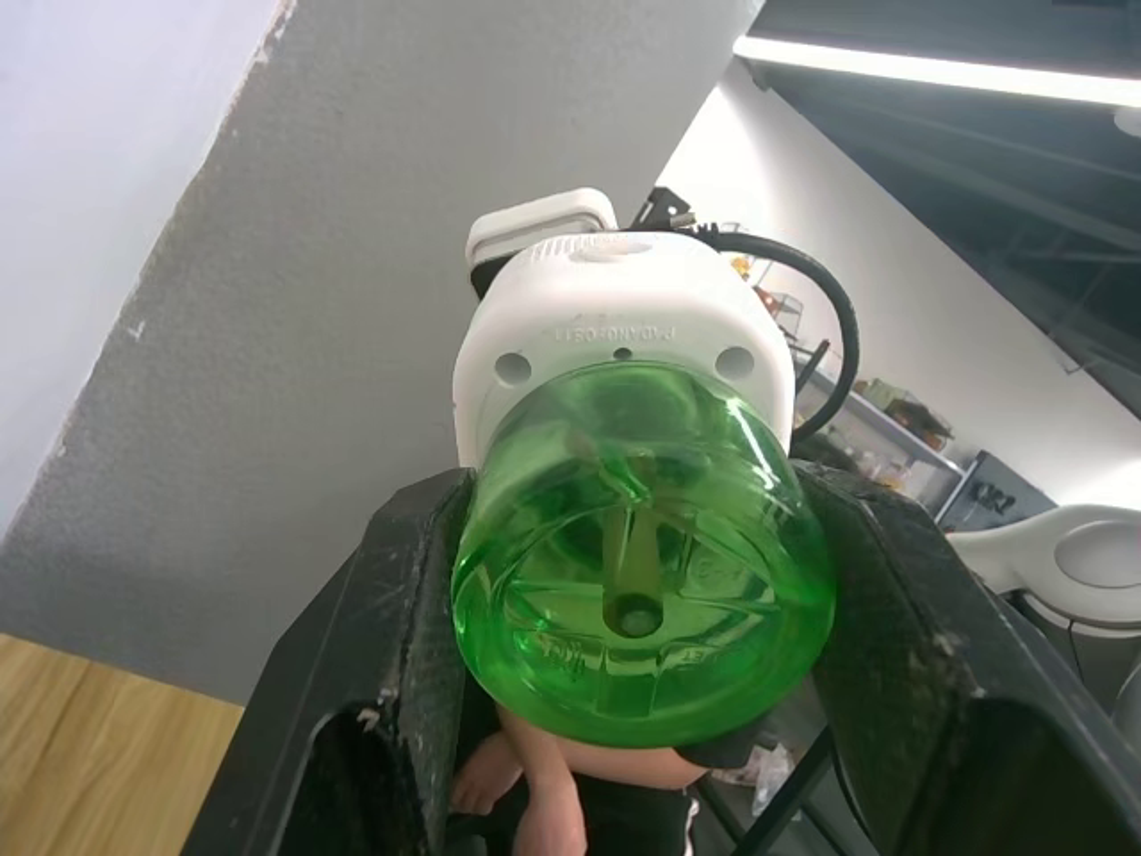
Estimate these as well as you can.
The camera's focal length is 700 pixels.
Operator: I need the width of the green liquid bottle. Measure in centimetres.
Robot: The green liquid bottle has a width of 4.1 cm.
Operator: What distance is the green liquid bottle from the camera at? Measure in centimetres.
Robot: The camera sees the green liquid bottle at a depth of 7.9 cm.
